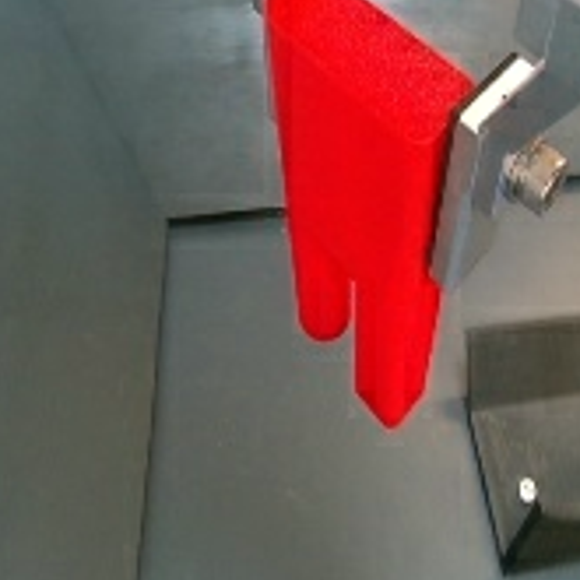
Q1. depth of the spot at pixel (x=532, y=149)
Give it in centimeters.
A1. ~10.4 cm

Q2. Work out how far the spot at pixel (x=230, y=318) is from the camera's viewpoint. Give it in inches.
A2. ~15.8 in

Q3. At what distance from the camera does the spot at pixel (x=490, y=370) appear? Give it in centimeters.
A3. ~34.2 cm

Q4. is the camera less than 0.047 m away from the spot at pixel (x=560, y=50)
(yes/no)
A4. no

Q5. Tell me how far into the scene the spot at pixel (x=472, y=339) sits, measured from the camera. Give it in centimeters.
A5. ~33.8 cm

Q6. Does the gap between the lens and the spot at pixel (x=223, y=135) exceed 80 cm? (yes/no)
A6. no

